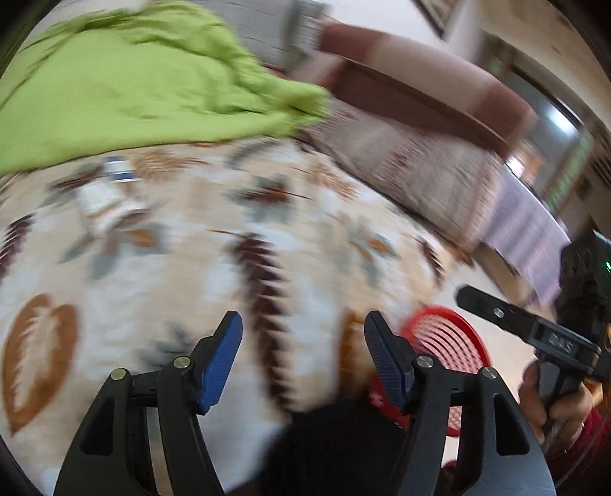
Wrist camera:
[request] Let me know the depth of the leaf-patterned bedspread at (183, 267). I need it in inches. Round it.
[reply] 9 inches
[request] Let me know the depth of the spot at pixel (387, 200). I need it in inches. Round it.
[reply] 21 inches
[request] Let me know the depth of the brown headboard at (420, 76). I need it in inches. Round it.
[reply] 21 inches
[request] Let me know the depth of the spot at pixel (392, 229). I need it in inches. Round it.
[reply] 18 inches
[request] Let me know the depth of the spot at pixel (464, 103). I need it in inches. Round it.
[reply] 19 inches
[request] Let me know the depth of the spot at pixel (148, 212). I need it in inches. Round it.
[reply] 10 inches
